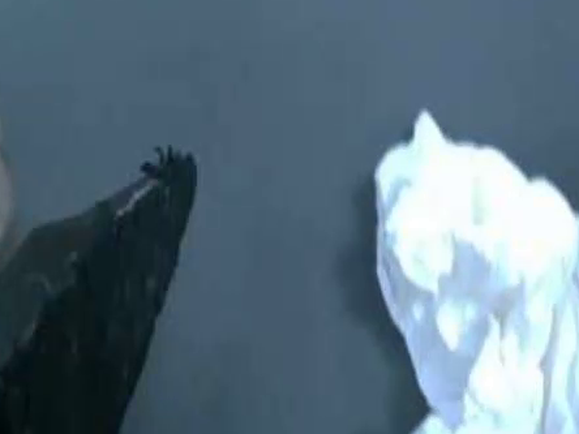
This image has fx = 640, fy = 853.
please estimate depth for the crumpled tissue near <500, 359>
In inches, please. Roughly 4 in.
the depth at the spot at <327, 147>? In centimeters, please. Roughly 16 cm.
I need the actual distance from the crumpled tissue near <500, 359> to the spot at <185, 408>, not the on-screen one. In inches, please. Roughly 3 in.
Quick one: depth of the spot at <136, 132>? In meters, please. Roughly 0.17 m.
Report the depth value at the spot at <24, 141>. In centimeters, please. Roughly 17 cm.
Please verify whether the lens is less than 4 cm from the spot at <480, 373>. No.
